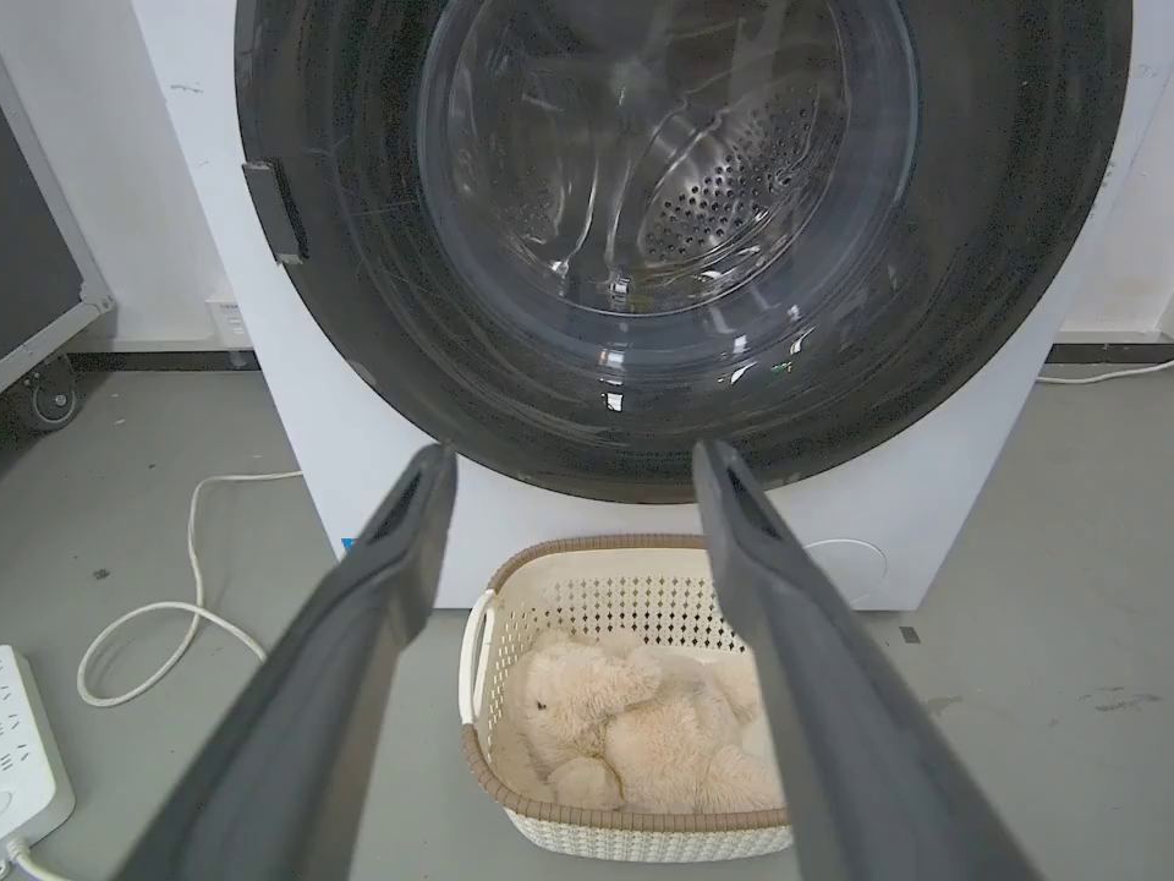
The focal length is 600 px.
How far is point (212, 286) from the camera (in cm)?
100.3
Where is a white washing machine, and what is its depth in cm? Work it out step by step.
Location: (620, 228)
Endpoints: (240, 304), (1069, 304)
Span in pixels = 1069 − 240 = 829 px
Real span ≈ 58.7 cm
Depth = focal length × real span ÷ span in pixels = 600 × 58.7 ÷ 829 = 42.5 cm
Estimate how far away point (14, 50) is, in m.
0.78
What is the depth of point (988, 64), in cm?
29.7
